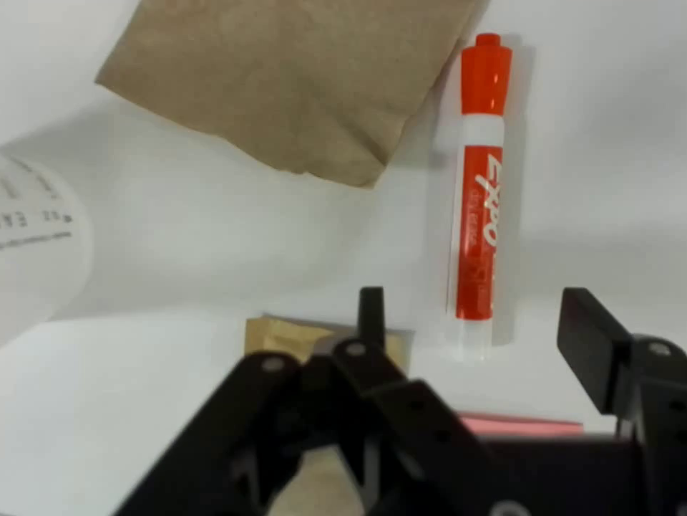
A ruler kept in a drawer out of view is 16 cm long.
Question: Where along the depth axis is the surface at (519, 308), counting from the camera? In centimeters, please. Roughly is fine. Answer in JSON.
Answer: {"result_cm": 21}

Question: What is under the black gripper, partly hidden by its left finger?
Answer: A piece of tan or brown material

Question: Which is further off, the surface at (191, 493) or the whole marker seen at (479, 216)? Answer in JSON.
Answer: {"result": "whole marker seen at (479, 216)"}

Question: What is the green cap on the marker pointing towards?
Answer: The cap isn't green; it's red, and it points to the top of the photo.

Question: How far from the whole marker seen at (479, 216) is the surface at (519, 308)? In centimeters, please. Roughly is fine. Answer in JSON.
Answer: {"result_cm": 4}

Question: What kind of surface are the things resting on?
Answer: They are resting on a plain white surface.

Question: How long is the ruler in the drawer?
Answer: 16 cm

